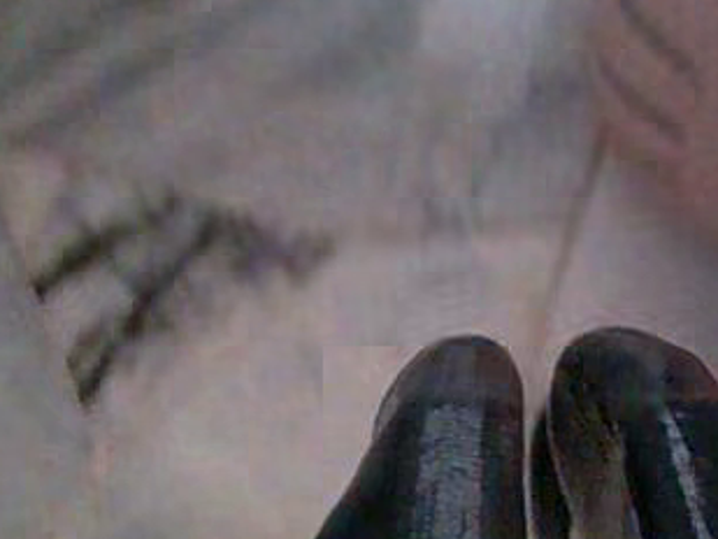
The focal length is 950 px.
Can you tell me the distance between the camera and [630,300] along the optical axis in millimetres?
624

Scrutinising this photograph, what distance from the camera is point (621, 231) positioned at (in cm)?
63.1

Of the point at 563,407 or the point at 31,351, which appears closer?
the point at 563,407

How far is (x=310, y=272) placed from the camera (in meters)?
0.663

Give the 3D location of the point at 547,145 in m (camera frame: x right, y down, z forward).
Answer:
(0.130, -0.086, 0.648)

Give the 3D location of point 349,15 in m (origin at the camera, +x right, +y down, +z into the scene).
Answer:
(-0.007, -0.181, 0.682)

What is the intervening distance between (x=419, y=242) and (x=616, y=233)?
137mm

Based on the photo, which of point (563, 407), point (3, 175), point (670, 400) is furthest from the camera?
point (3, 175)

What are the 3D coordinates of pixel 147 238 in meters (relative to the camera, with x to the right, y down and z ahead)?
(-0.149, -0.021, 0.685)

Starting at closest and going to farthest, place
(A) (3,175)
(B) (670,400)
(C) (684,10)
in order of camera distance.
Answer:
(B) (670,400), (C) (684,10), (A) (3,175)

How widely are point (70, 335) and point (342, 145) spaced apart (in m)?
0.233

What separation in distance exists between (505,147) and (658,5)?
0.650 ft

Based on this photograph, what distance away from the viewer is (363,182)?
0.665 meters

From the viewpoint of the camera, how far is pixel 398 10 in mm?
677

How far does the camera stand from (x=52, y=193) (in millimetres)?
702

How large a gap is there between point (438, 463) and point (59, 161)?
67.8cm

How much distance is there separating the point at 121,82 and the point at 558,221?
329 mm

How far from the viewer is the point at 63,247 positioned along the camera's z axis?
27.34 inches

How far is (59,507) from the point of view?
2.190 ft

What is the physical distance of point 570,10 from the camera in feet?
2.163

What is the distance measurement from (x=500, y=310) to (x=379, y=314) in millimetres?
84

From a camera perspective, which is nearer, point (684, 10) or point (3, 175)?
point (684, 10)
